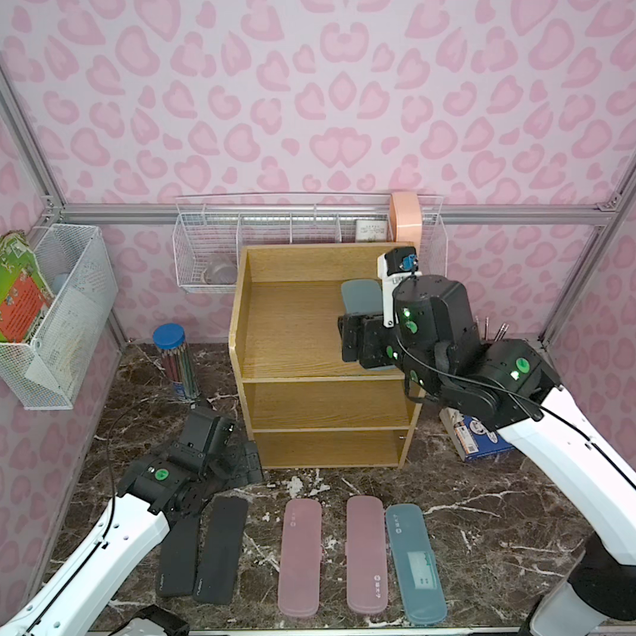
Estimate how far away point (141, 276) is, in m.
1.118
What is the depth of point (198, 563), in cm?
84.7
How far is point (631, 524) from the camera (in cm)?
40.8
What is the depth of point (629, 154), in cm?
89.7
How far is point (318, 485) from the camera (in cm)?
96.1
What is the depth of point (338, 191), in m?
0.958
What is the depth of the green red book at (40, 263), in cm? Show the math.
Endpoints: (24, 231), (55, 295)
Physical span ≈ 13.0 cm
Span in pixels = √((55 − 24)² + (295 − 231)²) = 71 px
Focal length ≈ 450 px
Distance from the camera = focal length × physical span ÷ span in pixels = 450 × 13.0 ÷ 71 = 82.4 cm
